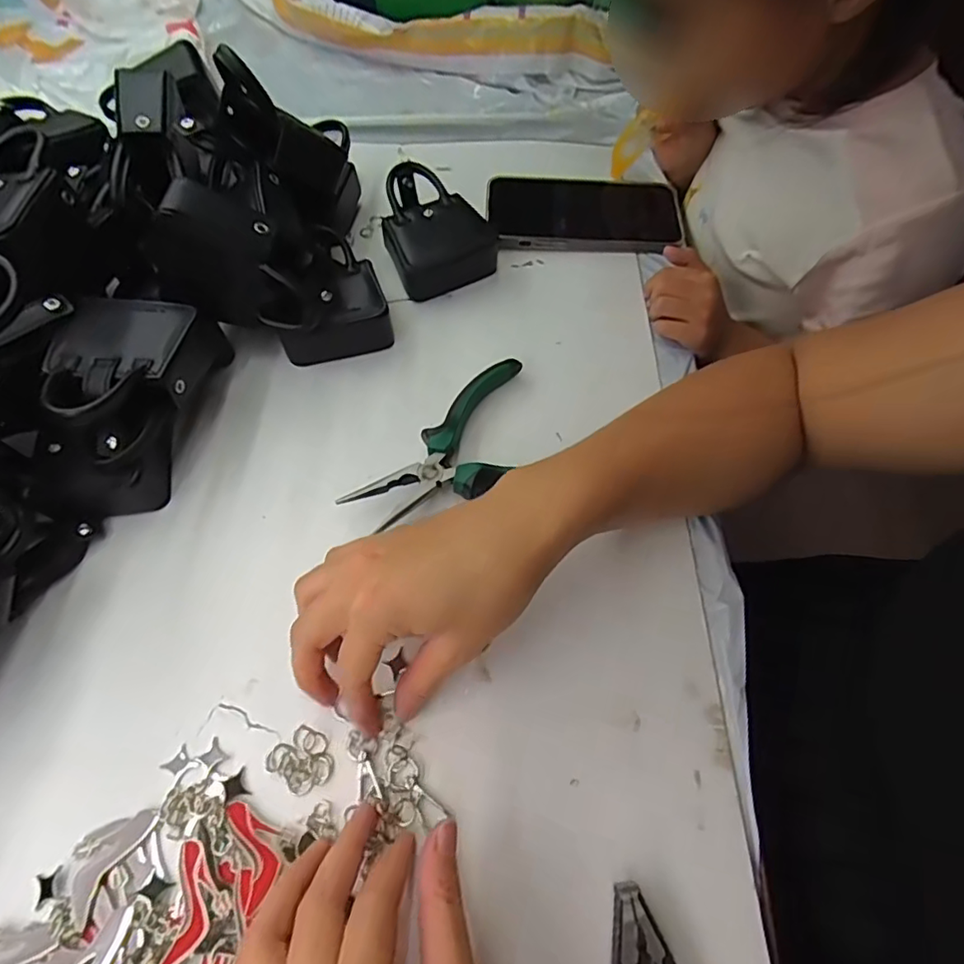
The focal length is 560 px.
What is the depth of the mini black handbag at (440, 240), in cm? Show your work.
Endpoints: (418, 162), (418, 302)
Actual span ≈ 10.9 cm
Span in pixels = 302 - 162 = 140 px
Depth = focal length × actual span / span in pixels = 560 × 10.9 / 140 = 43.6 cm
